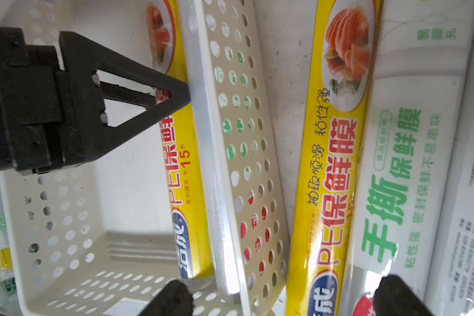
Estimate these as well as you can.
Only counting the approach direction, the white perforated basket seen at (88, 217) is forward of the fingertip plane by 18.0 cm.
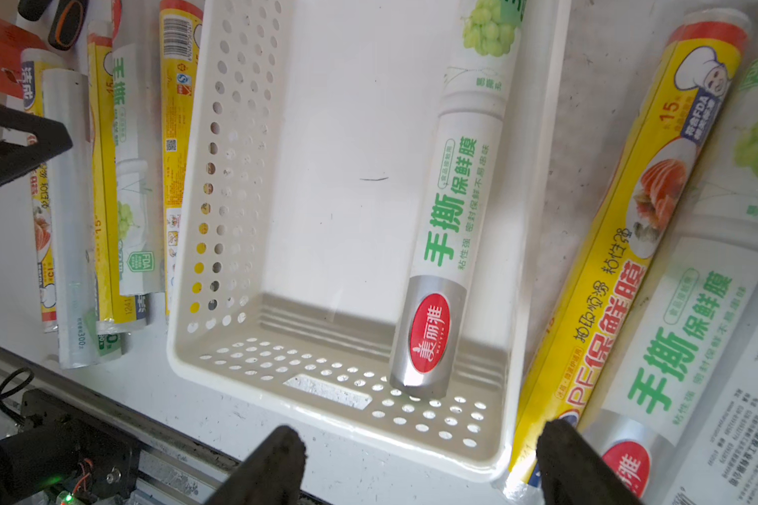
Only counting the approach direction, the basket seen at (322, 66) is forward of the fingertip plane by 28.4 cm.
